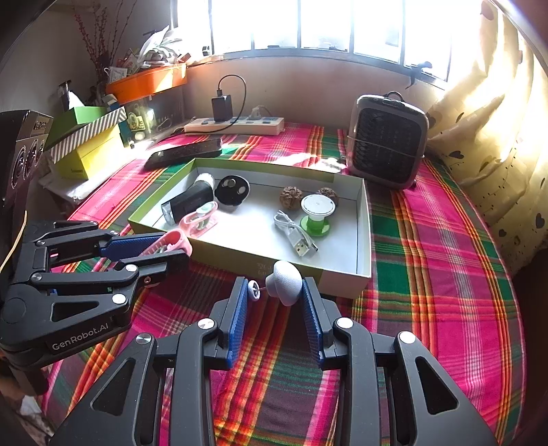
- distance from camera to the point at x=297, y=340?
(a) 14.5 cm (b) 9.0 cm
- a
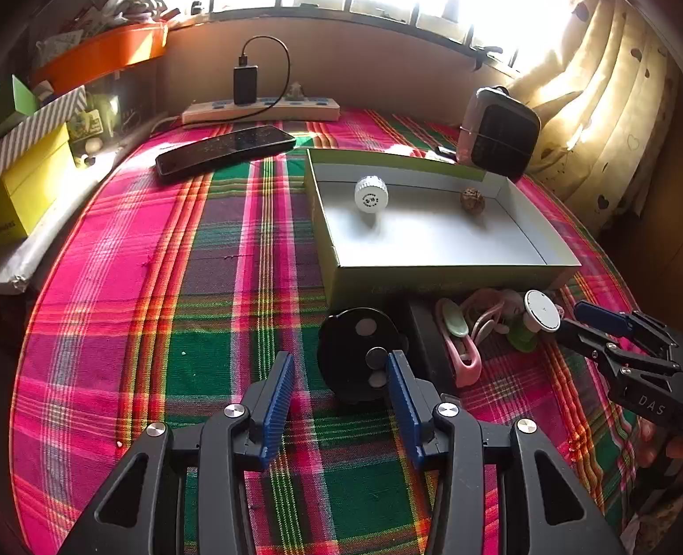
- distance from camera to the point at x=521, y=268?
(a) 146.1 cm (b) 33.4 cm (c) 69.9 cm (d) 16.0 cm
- d
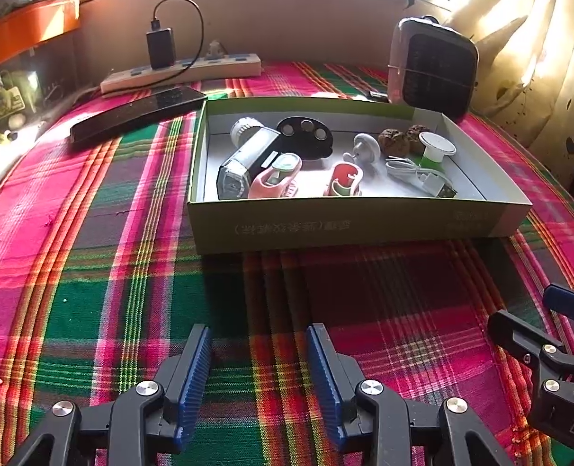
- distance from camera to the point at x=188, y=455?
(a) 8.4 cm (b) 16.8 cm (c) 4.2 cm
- a
